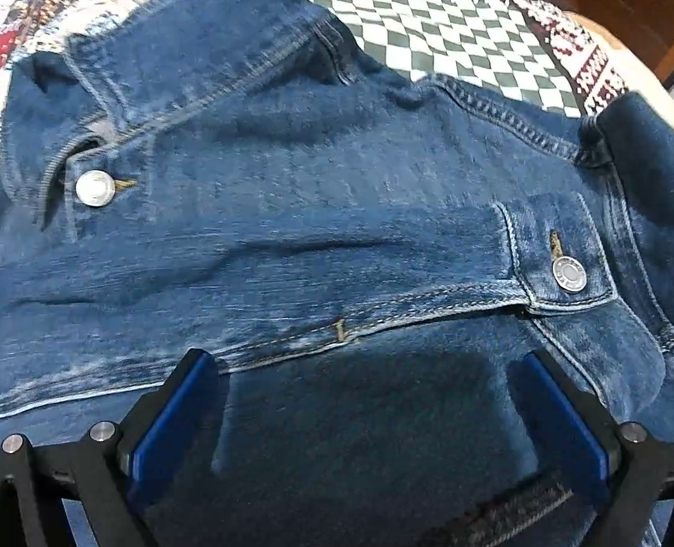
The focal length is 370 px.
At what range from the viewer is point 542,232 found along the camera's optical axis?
133 millimetres

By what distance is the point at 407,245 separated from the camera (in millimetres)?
135

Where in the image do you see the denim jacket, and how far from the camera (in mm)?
[343,197], 153 mm

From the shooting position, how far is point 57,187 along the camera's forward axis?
133 millimetres

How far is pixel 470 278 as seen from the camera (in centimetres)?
12.9

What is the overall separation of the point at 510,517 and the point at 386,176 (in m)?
0.14

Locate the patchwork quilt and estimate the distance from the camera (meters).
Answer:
(428,16), 0.218 meters

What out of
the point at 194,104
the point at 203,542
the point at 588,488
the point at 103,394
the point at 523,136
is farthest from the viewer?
the point at 523,136

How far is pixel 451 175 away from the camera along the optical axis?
161mm

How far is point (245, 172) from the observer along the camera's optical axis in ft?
0.49

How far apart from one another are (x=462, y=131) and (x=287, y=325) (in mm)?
125

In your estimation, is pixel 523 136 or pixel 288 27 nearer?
pixel 288 27

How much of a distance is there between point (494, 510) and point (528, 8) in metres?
0.37

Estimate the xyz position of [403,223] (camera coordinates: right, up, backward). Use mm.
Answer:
(25, 19, -140)

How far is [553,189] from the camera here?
0.16 meters

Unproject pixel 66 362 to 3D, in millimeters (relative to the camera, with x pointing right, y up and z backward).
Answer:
(-116, -40, -125)

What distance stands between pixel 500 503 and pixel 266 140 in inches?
6.64

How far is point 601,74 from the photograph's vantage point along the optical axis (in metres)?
0.20

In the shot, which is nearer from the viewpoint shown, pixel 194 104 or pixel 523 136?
pixel 194 104
